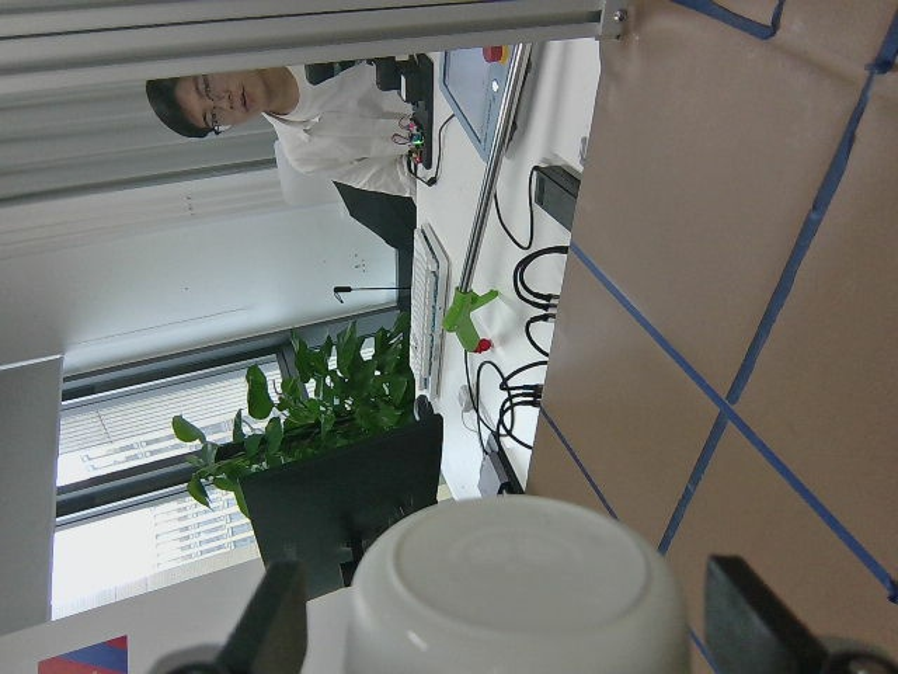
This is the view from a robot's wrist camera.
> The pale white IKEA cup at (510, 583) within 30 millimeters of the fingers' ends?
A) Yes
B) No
B) No
